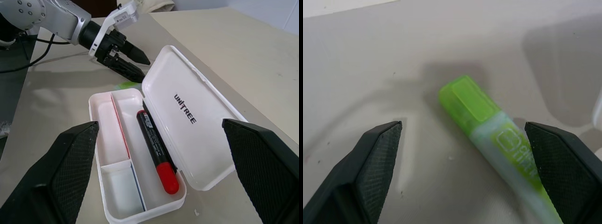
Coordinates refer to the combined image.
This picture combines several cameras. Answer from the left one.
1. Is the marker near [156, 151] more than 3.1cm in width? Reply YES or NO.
NO
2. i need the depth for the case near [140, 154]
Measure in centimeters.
About 23.2cm.
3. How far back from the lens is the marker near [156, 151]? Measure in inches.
The depth is 8.5in.
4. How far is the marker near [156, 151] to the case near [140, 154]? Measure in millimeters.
Around 25mm.
